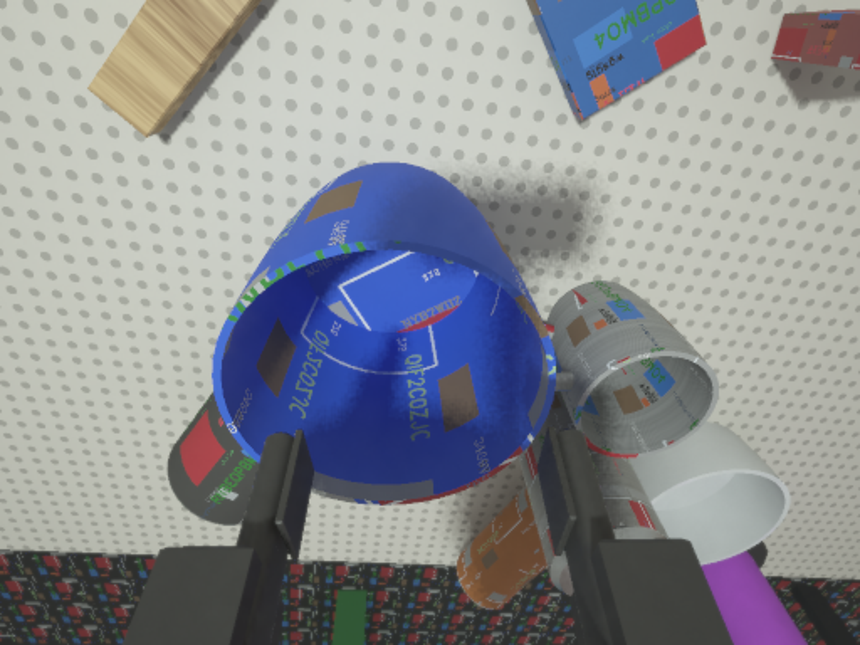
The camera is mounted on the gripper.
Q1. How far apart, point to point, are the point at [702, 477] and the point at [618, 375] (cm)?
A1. 10 cm

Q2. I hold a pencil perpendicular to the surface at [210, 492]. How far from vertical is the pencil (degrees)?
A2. 15 degrees

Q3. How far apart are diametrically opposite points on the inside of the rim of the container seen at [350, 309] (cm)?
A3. 12 cm

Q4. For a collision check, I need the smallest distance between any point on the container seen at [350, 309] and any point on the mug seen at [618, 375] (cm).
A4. 1 cm

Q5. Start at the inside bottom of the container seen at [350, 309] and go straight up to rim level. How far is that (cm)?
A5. 12 cm

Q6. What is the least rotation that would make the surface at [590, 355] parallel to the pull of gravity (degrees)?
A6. 1 degree

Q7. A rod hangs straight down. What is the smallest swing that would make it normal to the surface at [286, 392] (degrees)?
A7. 88 degrees

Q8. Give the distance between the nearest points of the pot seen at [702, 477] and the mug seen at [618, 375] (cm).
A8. 8 cm

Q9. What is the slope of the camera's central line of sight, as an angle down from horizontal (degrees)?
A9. 57 degrees

